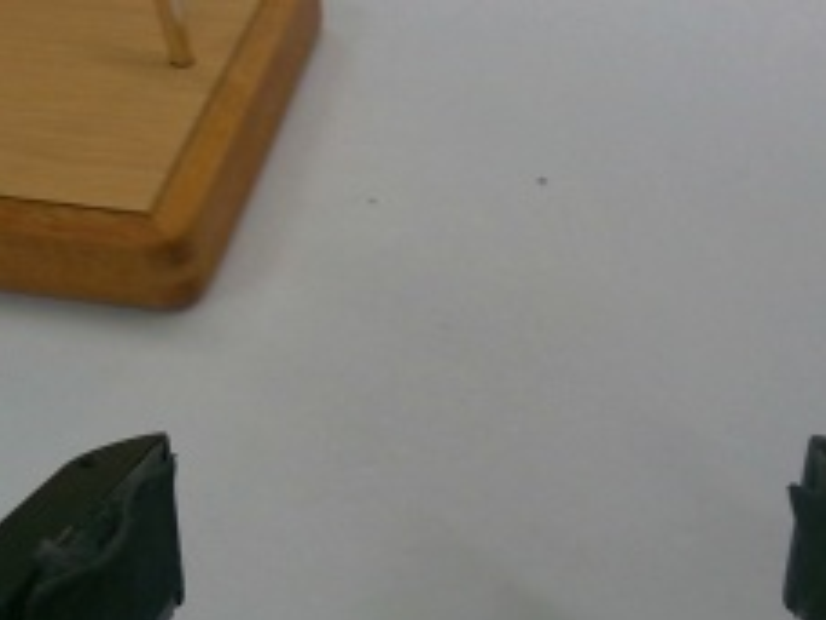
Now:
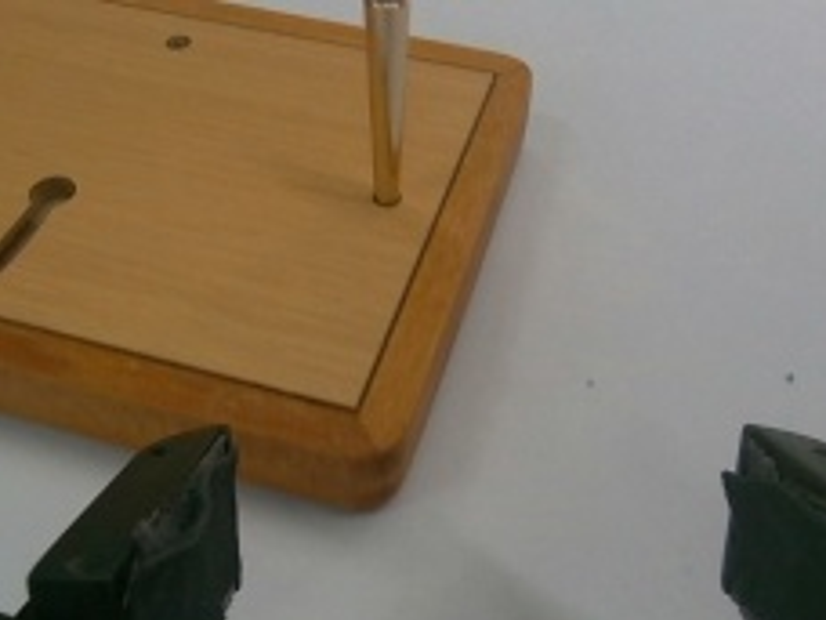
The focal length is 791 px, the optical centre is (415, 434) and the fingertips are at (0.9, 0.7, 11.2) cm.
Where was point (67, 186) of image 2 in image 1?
out of view
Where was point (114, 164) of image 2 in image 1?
out of view
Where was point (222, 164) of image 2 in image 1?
[40, 48]
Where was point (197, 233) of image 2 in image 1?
[17, 101]
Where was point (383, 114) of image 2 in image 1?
out of view
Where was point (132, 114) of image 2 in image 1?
out of view
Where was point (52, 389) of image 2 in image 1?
out of view
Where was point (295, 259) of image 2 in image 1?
[101, 112]
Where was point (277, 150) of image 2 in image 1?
[87, 34]
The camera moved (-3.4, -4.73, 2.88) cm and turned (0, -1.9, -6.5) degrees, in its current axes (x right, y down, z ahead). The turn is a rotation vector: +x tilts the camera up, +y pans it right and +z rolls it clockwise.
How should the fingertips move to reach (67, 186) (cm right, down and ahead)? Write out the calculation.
In image 1: out of view, so can't triangulate
Estimated depth ≈ 16.2 cm
Right of the camera = (x − centre x) × depth / focal length = (67 − 415) × 16.2 / 791 = -7.1 cm
Down from the camera = (y − centre y) × depth / focal length = (186 − 434) × 16.2 / 791 = -5.1 cm
Offset = (right, down, depth) − fingertips = (-7.1, -5.1, 16.2) − (0.9, 0.7, 11.2) = (-8.0, -5.8, 5.0) cm
Between the fingers? no
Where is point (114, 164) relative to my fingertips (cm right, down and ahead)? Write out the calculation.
In image 1: out of view, so can't triangulate
Estimated depth ≈ 16.6 cm
Right of the camera = (x − centre x) × depth / focal length = (114 − 415) × 16.6 / 791 = -6.3 cm
Down from the camera = (y − centre y) × depth / focal length = (164 − 434) × 16.6 / 791 = -5.7 cm
Offset = (right, down, depth) − fingertips = (-6.3, -5.7, 16.6) − (0.9, 0.7, 11.2) = (-7.2, -6.4, 5.4) cm
Between the fingers? no
